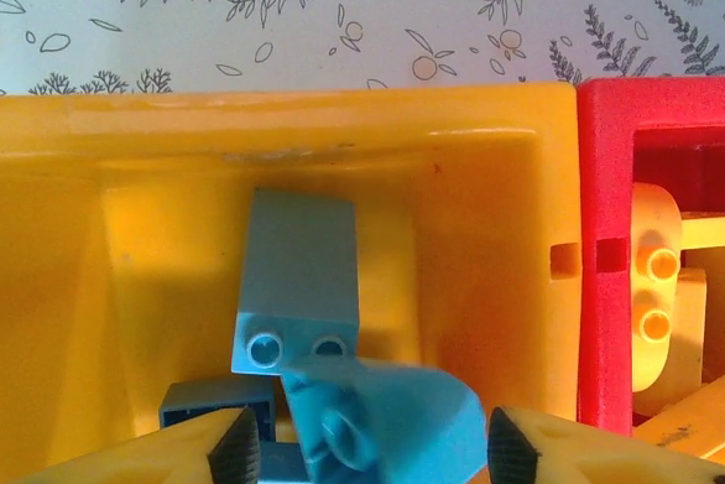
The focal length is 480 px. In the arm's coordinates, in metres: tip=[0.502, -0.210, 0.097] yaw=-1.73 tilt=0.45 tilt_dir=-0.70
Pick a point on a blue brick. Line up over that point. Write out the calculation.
Blue brick: at (385, 432)
Going straight down, the gripper lands at: (368, 421)
Gap right in the picture: about 0.003 m
Gap up in the picture: about -0.001 m
Picture right, in the arm's axes = (cos(yaw), sin(yaw)) = (cos(-1.73), sin(-1.73)) = (-0.159, -0.987)
Picture up, in the arm's axes = (-sin(yaw), cos(yaw)) = (0.987, -0.159)
Move = gap right * picture right + gap up * picture up = 0.003 * (-0.159, -0.987) + (-0.001) * (0.987, -0.159) = (-0.001, -0.003) m
Target = tip + move = (0.502, -0.210) + (-0.001, -0.003) = (0.501, -0.213) m
Distance to move = sqrt((-0.001)^2 + (-0.003)^2) = 0.003 m
Lined up to begin with (within 0.02 m)? 0.003 < 0.02, so yes
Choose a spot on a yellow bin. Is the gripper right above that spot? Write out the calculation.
Yellow bin: at (38, 267)
Going straight down, the gripper lands at: (368, 421)
Gap right in the picture: about -0.065 m
Gap up in the picture: about 0.032 m
Picture right, in the arm's axes = (cos(yaw), sin(yaw)) = (cos(-1.73), sin(-1.73)) = (-0.159, -0.987)
Picture up, in the arm's axes = (-sin(yaw), cos(yaw)) = (0.987, -0.159)
Move = gap right * picture right + gap up * picture up = -0.065 * (-0.159, -0.987) + 0.032 * (0.987, -0.159) = (0.042, 0.059) m
Target = tip + move = (0.502, -0.210) + (0.042, 0.059) = (0.544, -0.151) m
Distance to move = sqrt(0.042^2 + 0.059^2) = 0.072 m
Lined up (within 0.02 m)? 0.072 >= 0.02, so no
